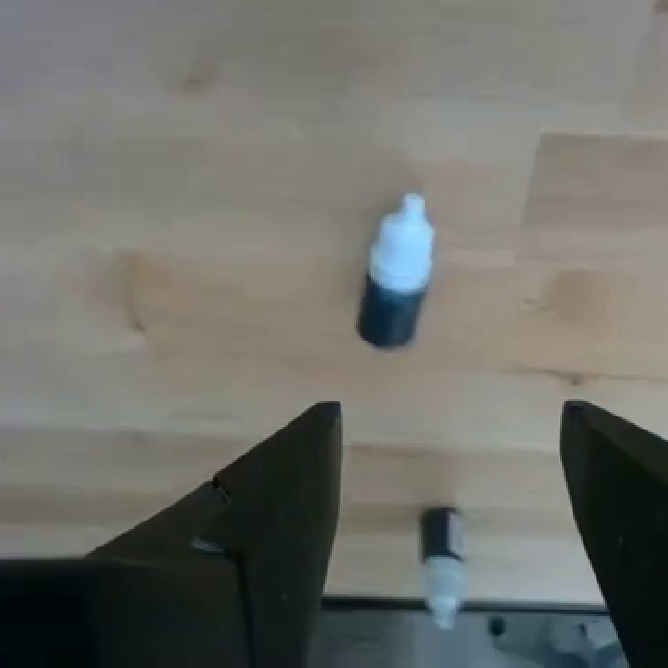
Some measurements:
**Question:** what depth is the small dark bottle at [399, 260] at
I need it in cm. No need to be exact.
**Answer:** 17

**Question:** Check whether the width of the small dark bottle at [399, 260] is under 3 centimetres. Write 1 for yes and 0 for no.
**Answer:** 1

